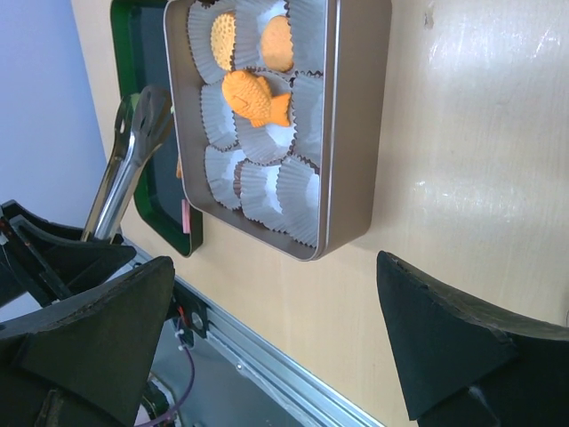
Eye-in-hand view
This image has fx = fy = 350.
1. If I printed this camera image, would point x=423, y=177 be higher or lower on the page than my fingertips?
higher
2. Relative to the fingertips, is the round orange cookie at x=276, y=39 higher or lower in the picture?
higher
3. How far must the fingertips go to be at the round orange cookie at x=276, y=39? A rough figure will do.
20 cm
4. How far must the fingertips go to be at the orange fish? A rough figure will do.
17 cm
